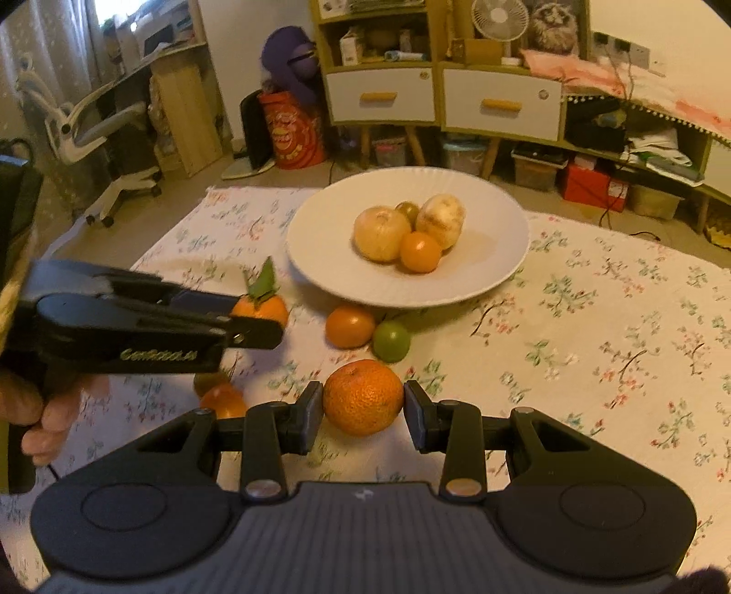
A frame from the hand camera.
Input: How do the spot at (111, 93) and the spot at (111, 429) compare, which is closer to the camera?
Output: spot at (111, 429)
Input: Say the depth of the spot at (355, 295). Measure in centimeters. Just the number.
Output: 22.8
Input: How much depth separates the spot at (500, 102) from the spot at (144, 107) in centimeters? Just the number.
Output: 40.8
